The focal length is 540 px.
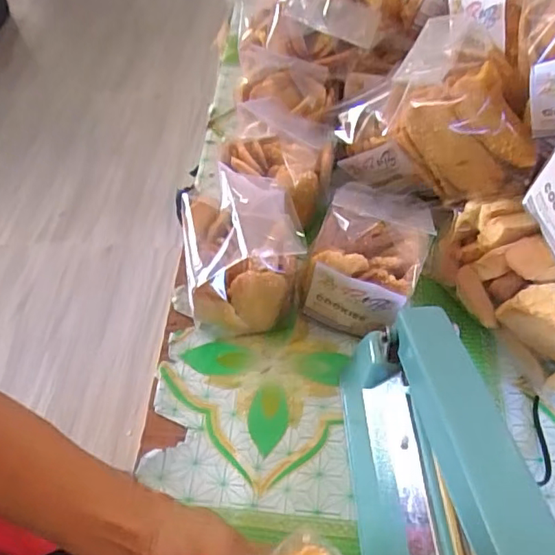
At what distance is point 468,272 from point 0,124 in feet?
5.449

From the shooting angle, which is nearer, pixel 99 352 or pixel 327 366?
pixel 327 366

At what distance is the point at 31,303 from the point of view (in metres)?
1.275

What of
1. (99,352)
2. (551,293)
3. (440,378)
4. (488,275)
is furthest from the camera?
(99,352)

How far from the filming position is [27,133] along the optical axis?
66.25 inches

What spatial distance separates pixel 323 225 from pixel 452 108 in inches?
4.80

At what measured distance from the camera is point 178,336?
452 mm

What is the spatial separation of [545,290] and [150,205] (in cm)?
123.8

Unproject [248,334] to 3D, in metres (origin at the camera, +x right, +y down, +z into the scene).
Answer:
(-0.024, 0.048, 0.452)

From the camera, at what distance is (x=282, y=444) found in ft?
1.312

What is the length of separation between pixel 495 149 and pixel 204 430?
0.295m

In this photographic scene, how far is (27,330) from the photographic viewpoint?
124.1 cm

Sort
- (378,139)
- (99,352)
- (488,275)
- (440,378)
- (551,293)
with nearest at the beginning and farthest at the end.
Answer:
1. (440,378)
2. (551,293)
3. (488,275)
4. (378,139)
5. (99,352)

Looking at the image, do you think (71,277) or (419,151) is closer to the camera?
(419,151)

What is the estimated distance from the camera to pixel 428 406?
11.79 inches

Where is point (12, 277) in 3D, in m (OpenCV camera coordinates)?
(-0.642, 0.001, 1.317)

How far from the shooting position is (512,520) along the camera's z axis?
0.227 metres

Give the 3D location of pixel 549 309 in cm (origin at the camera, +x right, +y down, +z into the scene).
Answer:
(18.6, 2.2, 37.2)

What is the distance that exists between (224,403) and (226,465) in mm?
46

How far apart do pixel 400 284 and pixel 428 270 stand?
0.109 metres

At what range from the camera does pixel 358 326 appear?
432mm

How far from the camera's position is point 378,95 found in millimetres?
455

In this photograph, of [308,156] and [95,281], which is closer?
[308,156]
